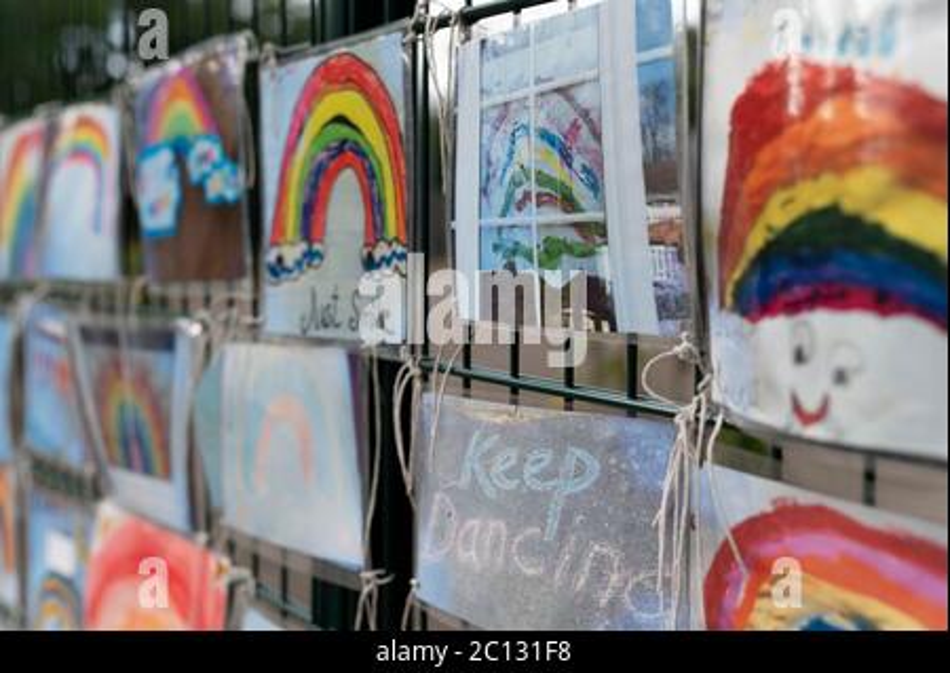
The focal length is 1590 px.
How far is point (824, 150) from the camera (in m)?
1.059
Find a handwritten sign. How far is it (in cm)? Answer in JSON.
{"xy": [539, 517], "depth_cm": 133.8}
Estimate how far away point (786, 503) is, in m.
1.127
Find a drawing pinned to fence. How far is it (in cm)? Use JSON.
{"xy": [334, 186], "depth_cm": 155.6}
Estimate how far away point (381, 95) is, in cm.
149.2
